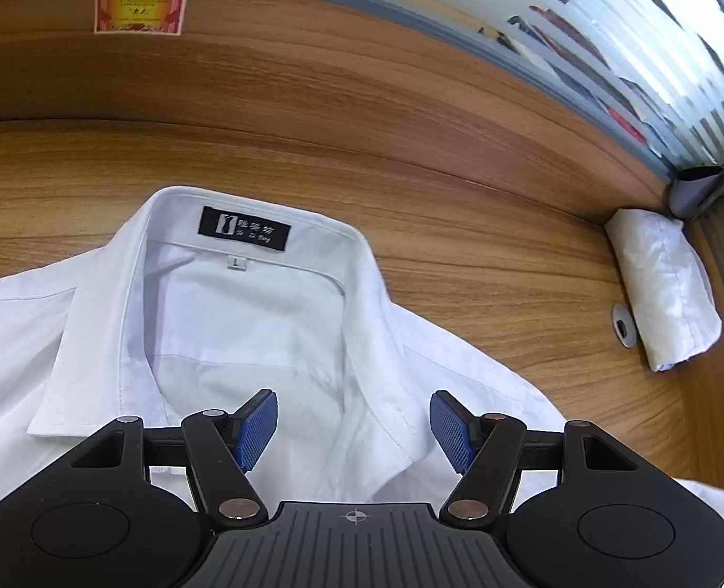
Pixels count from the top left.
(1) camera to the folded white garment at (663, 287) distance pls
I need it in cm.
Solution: Looks like 38.9 cm.
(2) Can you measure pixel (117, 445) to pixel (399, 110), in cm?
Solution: Best guess: 27.5 cm.
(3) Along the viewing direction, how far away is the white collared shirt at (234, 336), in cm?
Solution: About 19.6 cm from the camera.
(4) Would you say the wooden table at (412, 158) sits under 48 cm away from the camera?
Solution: Yep.
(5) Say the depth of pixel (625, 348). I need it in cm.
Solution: Roughly 38.8 cm from the viewpoint.
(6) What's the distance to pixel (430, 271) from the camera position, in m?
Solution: I'd estimate 0.296 m.
